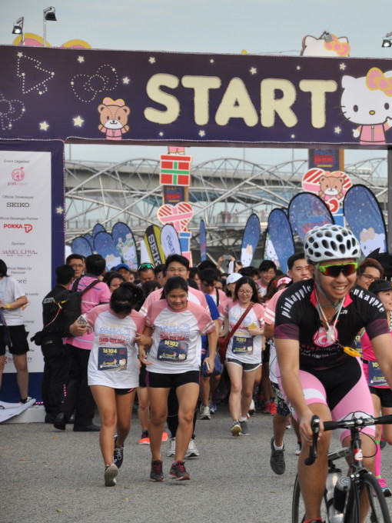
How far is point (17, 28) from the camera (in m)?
28.845
